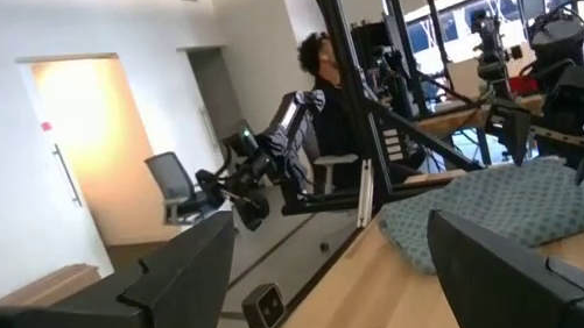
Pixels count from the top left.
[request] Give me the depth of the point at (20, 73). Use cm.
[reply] 343.0 cm
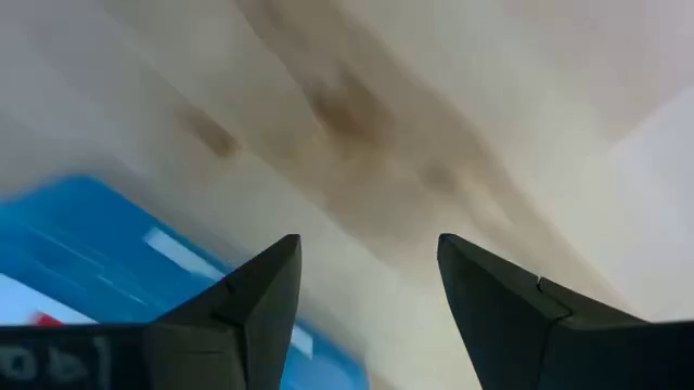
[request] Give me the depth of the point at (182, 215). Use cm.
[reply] 13.2 cm
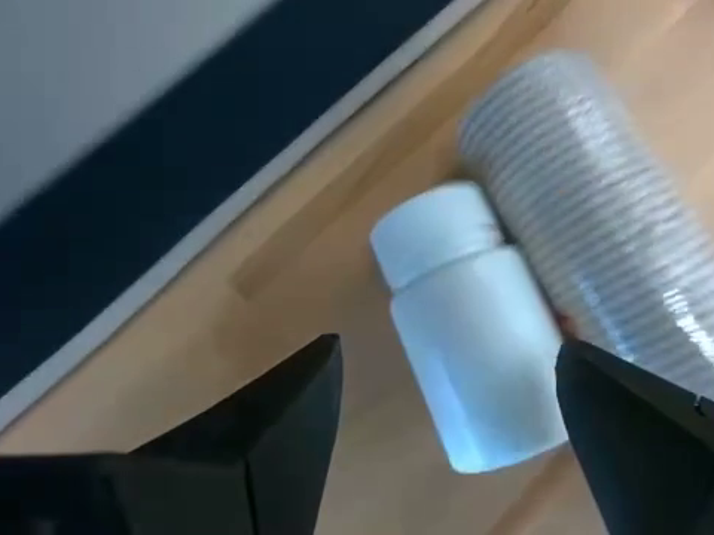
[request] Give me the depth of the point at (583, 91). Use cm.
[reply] 12.3 cm
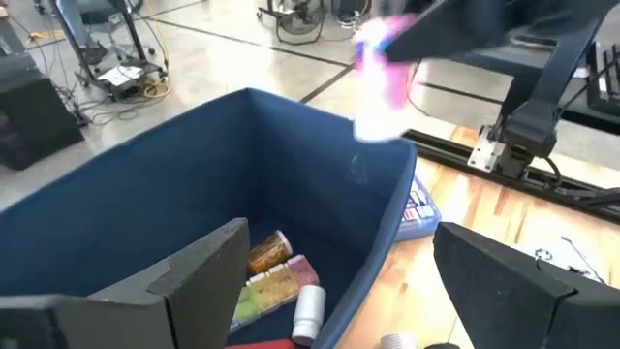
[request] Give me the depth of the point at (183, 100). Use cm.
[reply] 269.8 cm
